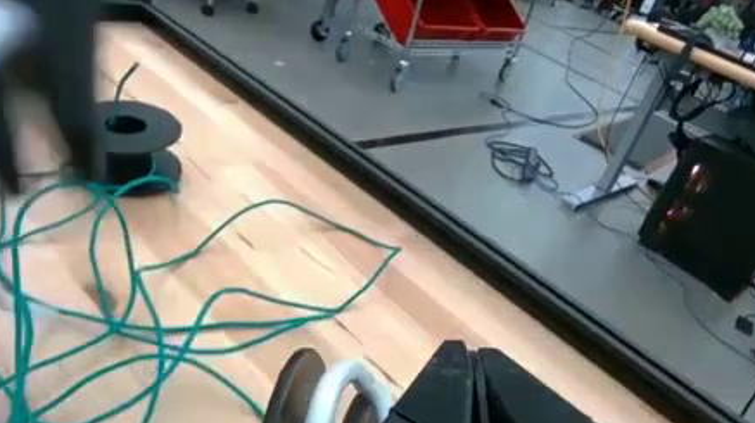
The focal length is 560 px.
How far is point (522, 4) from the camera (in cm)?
364.8
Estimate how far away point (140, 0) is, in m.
0.62
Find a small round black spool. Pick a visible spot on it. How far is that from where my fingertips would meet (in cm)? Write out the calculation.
Where the fingertips would meet: pixel (474, 367), depth ≈ 10.9 cm
Small round black spool: pixel (139, 128), depth ≈ 37.3 cm
Forward = object depth - fingertip depth = 37.3 - 10.9 = 26.4 cm
Right of the fingertips ≈ -20.0 cm
Down from the fingertips ≈ -11.5 cm
Total distance = √(forward² + right² + down²) = √(26.4² + (-20.0)² + (-11.5)²) = 35.1 cm
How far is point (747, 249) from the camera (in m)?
2.13
